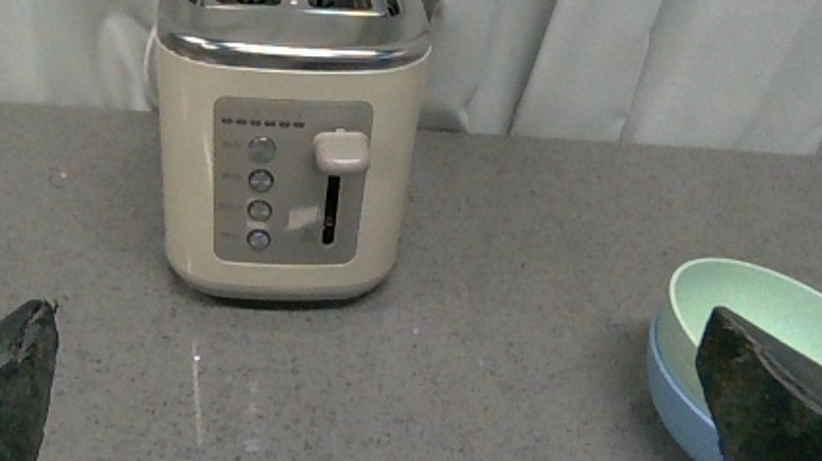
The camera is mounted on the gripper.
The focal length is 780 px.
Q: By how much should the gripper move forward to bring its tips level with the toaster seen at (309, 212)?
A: Around 0.296 m.
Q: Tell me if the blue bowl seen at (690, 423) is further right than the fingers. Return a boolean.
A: True
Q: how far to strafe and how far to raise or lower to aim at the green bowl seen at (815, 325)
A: 0.272 m to the right; 0.209 m down.
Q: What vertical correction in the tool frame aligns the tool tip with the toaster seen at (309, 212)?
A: 0.167 m down.
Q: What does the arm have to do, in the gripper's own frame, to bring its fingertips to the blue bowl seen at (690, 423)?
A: 0.183 m to the right; 0.223 m down; 0.191 m forward.
